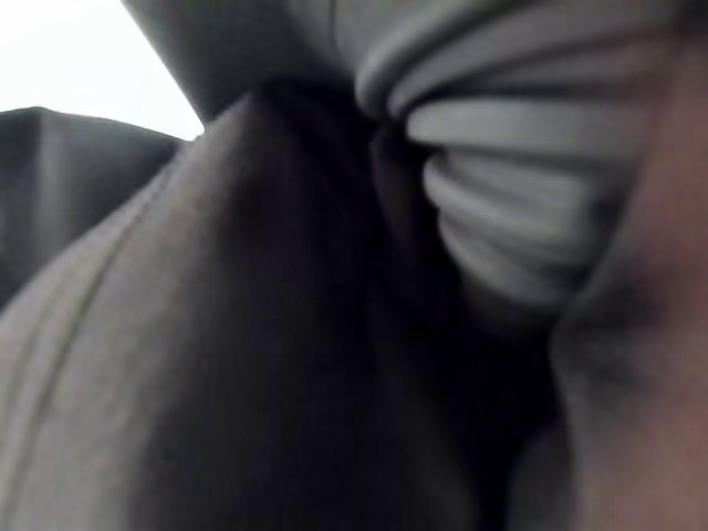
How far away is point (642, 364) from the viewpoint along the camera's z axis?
0.226 ft

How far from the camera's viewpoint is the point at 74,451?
0.07 m

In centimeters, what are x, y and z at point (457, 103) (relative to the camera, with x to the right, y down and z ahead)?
(2.0, -3.9, 7.4)

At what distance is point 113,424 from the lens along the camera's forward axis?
0.07m

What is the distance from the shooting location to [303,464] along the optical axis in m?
0.08

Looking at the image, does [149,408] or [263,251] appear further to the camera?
[263,251]

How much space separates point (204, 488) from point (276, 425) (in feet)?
0.06

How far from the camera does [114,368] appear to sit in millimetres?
76

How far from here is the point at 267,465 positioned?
0.07m

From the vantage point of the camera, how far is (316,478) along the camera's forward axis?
7.7cm

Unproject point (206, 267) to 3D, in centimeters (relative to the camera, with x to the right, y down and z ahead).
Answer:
(-3.8, -0.4, 8.5)

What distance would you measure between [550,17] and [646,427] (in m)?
0.08

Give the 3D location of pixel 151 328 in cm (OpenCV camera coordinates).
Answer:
(-4.8, 1.0, 7.9)

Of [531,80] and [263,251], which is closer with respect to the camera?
[531,80]

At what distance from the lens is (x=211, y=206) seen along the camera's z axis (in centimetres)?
9.2

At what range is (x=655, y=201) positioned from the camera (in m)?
0.06

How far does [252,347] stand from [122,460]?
3.1 centimetres

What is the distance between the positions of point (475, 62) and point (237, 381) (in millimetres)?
81

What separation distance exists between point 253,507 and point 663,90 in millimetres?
103
